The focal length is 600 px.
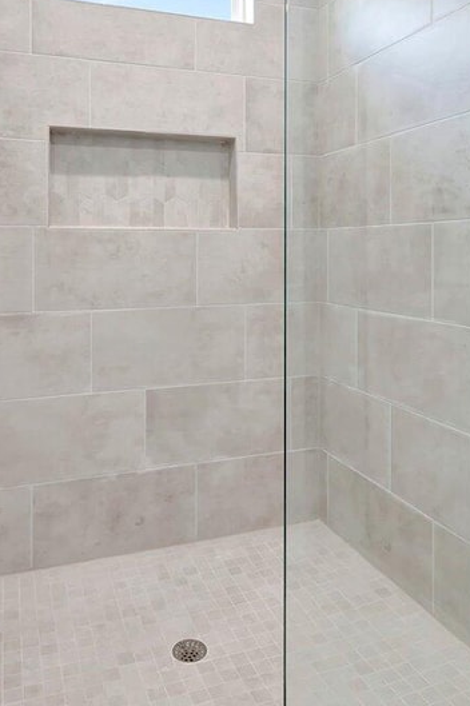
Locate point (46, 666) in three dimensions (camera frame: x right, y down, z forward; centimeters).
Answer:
(-48, 78, 166)

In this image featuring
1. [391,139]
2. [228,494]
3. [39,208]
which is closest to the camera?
[391,139]

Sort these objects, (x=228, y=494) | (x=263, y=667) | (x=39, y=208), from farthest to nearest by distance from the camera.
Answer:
(x=228, y=494) → (x=39, y=208) → (x=263, y=667)

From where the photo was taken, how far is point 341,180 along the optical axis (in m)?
1.17

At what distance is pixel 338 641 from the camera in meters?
1.28

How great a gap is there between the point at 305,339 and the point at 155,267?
43.4 inches

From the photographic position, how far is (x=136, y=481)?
88.1 inches

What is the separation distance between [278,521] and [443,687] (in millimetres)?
1114

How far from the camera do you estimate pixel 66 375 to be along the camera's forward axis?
210 centimetres

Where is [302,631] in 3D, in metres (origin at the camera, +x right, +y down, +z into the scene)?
(0.12, 0.51, 1.24)

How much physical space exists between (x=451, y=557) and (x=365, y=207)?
0.80 metres

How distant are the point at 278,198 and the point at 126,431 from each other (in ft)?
3.41

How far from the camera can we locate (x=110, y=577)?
2.11 m

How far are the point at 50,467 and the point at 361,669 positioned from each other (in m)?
1.22

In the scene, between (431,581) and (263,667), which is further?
(263,667)

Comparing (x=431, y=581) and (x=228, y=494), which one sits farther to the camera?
(x=228, y=494)

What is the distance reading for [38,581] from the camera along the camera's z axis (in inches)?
81.9

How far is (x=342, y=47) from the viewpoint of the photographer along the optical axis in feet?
3.70

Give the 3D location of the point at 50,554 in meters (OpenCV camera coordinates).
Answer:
(-0.63, 0.67, 2.15)

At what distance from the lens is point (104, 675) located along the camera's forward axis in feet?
5.36

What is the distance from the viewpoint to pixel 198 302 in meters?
2.23

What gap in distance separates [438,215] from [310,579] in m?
0.79

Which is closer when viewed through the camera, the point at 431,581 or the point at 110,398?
the point at 431,581
